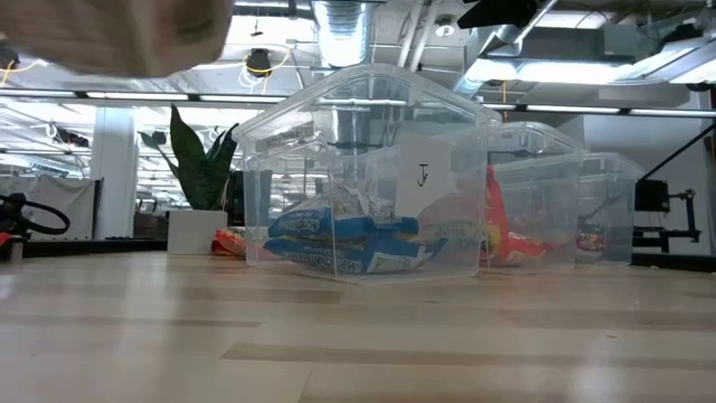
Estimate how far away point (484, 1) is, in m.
0.438
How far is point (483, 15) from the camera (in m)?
0.438
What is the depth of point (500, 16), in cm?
43.7
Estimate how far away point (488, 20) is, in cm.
43.7
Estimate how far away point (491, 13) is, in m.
0.437
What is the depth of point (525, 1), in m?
0.464
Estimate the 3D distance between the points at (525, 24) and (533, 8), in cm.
2.6
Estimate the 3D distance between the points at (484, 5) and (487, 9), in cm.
0.6
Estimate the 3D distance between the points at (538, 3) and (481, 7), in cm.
7.3
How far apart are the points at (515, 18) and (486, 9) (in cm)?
3.8
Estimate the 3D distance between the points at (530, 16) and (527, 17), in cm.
0.5
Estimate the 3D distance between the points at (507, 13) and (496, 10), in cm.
1.4
